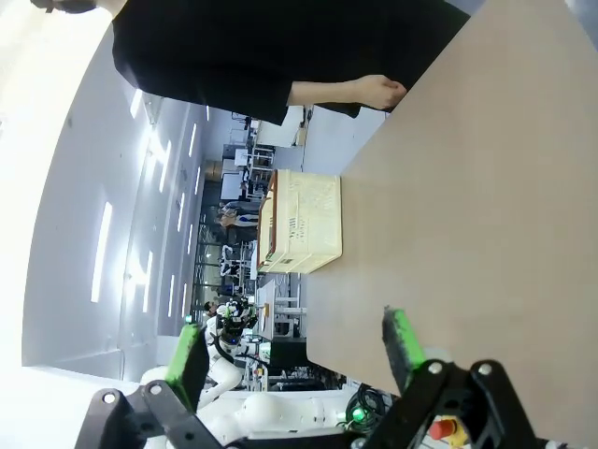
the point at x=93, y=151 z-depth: 2828 millimeters
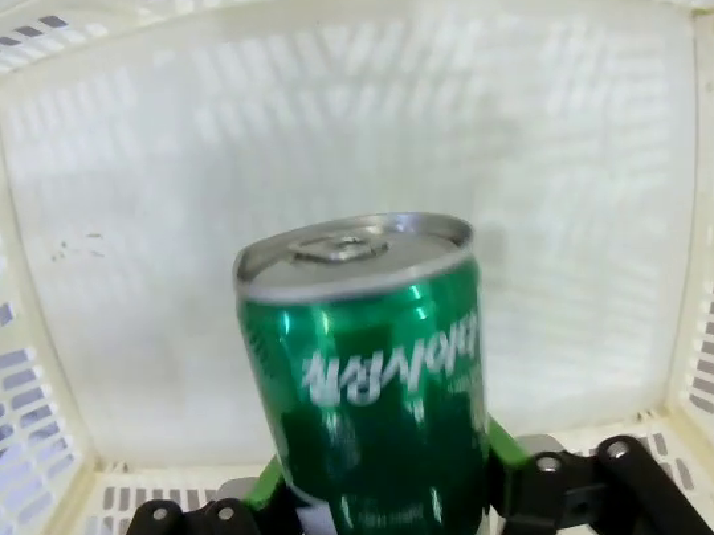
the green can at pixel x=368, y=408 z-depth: 90 millimeters
